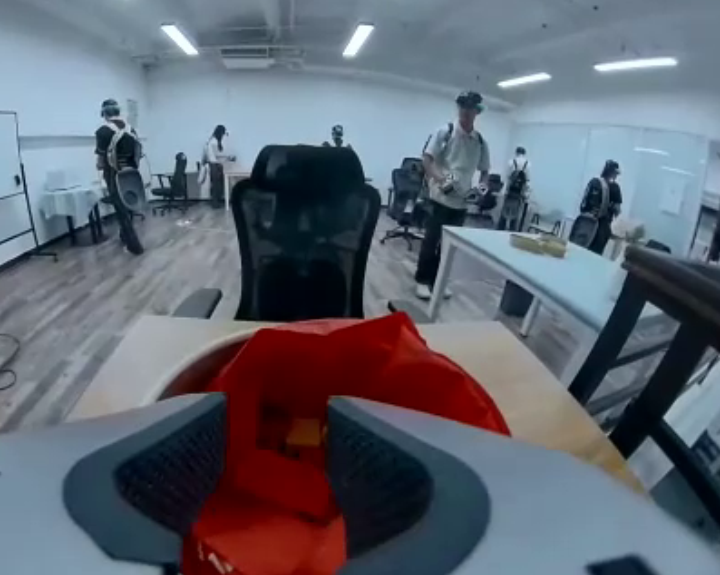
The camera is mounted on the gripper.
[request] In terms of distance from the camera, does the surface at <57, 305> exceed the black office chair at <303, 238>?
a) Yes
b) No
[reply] a)
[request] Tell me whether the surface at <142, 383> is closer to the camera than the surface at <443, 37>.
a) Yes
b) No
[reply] a)
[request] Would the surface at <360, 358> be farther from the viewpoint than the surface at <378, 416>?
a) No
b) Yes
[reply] b)
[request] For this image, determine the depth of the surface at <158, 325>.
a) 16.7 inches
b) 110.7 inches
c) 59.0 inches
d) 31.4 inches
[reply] a)
